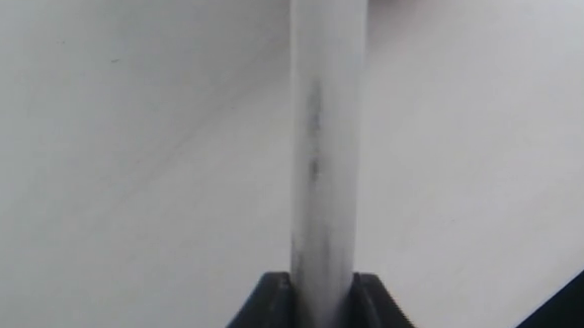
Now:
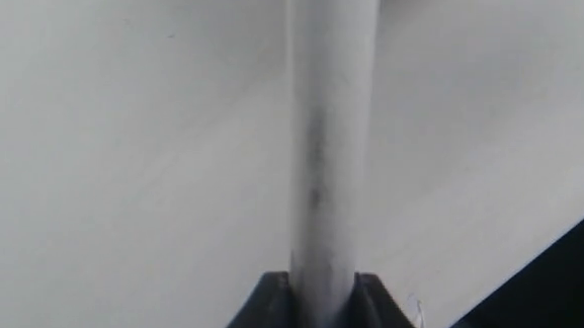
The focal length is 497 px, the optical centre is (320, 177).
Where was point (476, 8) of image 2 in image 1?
[456, 48]
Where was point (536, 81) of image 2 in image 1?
[520, 130]
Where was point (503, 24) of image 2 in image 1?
[485, 67]
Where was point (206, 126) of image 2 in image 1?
[150, 166]
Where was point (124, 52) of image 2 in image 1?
[55, 77]
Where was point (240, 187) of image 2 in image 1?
[187, 239]
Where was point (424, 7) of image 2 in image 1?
[401, 44]
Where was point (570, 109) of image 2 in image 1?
[555, 162]
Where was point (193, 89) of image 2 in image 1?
[136, 123]
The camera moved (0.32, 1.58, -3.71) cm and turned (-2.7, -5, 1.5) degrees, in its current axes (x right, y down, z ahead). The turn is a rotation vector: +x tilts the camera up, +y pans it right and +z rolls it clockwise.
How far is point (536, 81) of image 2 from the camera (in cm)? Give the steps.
Match in image 1: (520, 130)
Lens distortion: small
Without the rotation = (520, 130) rotated by (2.7, 5, -1.5) degrees = (572, 98)
Disparity in x = 572 − 536 = 36 px
Pixels from centre = 572 − 320 = 252 px
Depth = (focal length × move right − pixels from centre × move ahead) / disparity = (497 × 0.32 − 252 × (-3.71)) / 36 = (159.04 − (-934.92)) / 36 = 1093.96 / 36 = 30.4 cm
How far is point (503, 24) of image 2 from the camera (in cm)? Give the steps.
Match in image 1: (485, 67)
Lens distortion: small
Without the rotation = (485, 67) rotated by (2.7, 5, -1.5) degrees = (534, 33)
Disparity in x = 534 − 503 = 31 px
Pixels from centre = 534 − 320 = 214 px
Depth = (focal length × move right − pixels from centre × move ahead) / disparity = (497 × 0.32 − 214 × (-3.71)) / 31 = (159.04 − (-793.94)) / 31 = 952.98 / 31 = 30.7 cm
